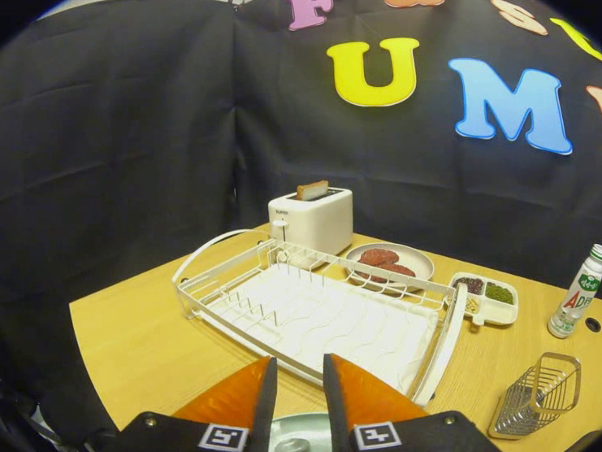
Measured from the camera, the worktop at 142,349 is 33.6 cm away.
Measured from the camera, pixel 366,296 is 45.5 cm away.
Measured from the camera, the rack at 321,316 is 41.3 cm away.
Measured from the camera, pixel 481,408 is 19.0 cm away.
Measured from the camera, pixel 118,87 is 59.9 cm away.
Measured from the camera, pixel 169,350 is 34.0 cm away.
